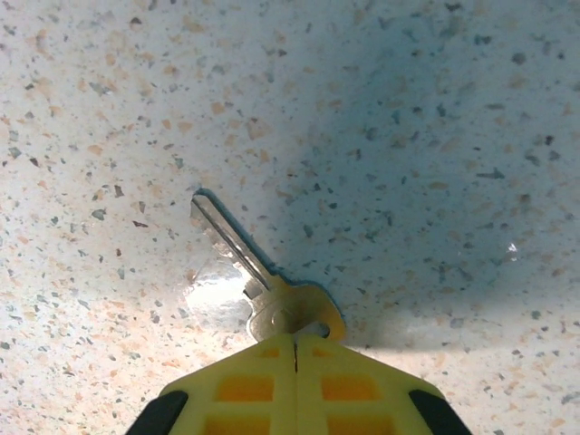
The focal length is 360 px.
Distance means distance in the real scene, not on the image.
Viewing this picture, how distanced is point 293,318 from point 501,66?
0.075 meters

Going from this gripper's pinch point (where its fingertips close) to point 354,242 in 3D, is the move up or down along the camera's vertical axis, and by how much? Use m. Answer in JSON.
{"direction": "up", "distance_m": 0.029}

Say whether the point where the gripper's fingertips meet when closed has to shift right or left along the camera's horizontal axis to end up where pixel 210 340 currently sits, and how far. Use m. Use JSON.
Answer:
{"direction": "left", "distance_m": 0.025}

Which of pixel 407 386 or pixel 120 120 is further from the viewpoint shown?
pixel 120 120

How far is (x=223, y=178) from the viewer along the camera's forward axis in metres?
0.086

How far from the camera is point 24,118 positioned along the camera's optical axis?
0.291 feet

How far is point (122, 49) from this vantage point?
0.257ft

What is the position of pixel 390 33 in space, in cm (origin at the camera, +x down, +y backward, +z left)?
(-3.7, -6.9, -1.9)

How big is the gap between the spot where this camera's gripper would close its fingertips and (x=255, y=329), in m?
0.014

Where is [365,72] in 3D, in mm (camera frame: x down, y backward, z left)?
(-30, -72, -15)

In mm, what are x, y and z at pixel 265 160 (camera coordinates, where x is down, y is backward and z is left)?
(-14, -82, 6)

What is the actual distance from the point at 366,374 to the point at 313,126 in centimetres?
5.3

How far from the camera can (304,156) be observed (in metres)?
0.080

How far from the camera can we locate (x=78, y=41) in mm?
79

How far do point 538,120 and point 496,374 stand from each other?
65mm

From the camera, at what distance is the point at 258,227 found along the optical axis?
89 millimetres

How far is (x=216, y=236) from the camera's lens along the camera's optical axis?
0.301 ft

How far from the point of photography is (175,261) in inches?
3.81

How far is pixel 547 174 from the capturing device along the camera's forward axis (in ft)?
0.239

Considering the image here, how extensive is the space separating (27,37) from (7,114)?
21 mm

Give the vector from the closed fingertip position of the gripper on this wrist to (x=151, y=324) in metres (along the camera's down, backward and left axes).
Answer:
(-0.003, -0.014, 0.044)

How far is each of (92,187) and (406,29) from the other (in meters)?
0.083

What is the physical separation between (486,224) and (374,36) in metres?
0.047

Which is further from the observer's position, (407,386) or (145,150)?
(145,150)

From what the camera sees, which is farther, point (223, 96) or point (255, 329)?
point (255, 329)
